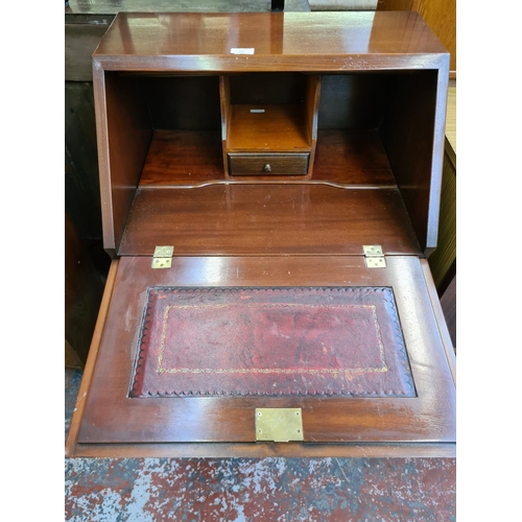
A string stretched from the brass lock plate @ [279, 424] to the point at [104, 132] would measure sixty-four centimetres.
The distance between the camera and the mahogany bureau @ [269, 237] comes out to one hundred twenty-eight centimetres.
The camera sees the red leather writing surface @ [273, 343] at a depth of one hundred eleven centimetres.
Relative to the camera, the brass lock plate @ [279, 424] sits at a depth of one hundred three centimetres.
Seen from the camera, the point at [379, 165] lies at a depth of one hundred forty-four centimetres.
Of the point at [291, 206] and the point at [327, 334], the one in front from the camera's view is the point at [327, 334].
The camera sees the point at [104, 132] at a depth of one hundred nineteen centimetres.
